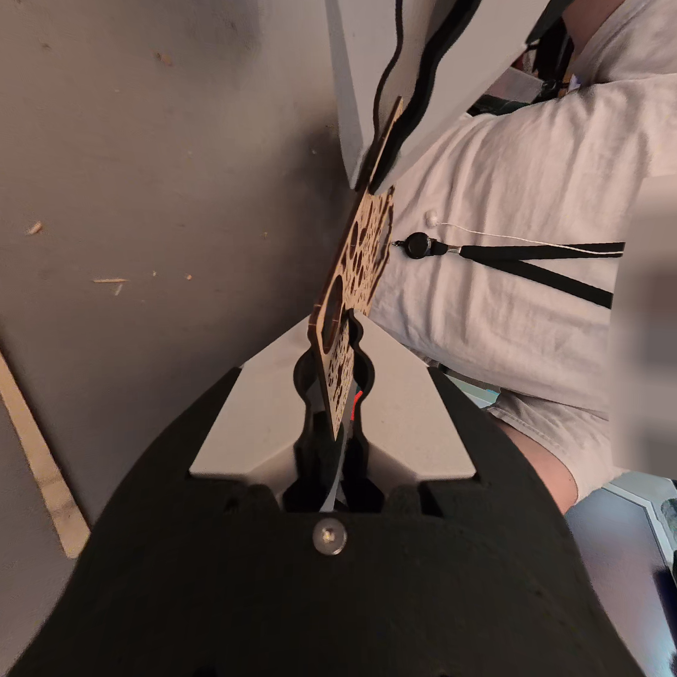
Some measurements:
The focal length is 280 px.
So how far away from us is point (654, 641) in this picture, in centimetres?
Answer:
111.3 cm
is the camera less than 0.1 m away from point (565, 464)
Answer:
no
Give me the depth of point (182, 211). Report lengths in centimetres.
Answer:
10.9 cm
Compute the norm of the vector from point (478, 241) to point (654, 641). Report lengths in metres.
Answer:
1.859 m
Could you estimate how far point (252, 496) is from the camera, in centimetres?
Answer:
5.9 cm
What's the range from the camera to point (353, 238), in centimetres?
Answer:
12.6 cm
